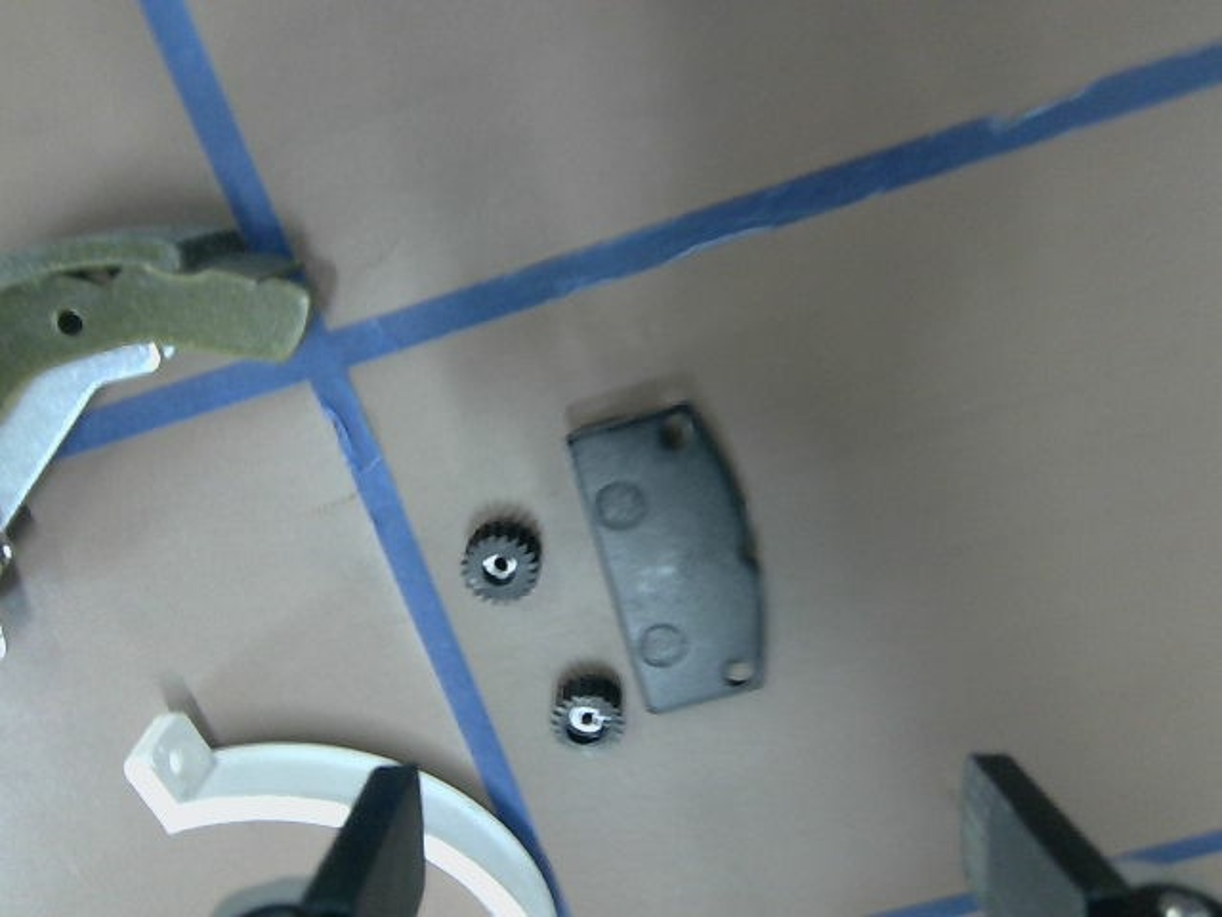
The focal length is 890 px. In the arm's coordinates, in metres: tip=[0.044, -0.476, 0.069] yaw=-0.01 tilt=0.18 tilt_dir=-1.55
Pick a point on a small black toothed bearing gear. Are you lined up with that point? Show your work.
Small black toothed bearing gear: at (503, 558)
Going straight down, the gripper lands at: (660, 576)
Offset right in the image ~ -0.043 m
Offset up in the image ~ 0.006 m
Image right, in the arm's axes = (cos(yaw), sin(yaw)) = (cos(-0.01), sin(-0.01)) = (1.000, -0.010)
Image up, in the arm's axes = (-sin(yaw), cos(yaw)) = (0.010, 1.000)
Move = offset right * image right + offset up * image up = -0.043 * (1.000, -0.010) + 0.006 * (0.010, 1.000) = (-0.043, 0.006) m
Goal = tip + move = (0.044, -0.476) + (-0.043, 0.006) = (0.001, -0.470) m
Distance to move = sqrt((-0.043)**2 + 0.006**2) = 0.043 m
Lined up (within 0.02 m)? 0.043 >= 0.02, so no
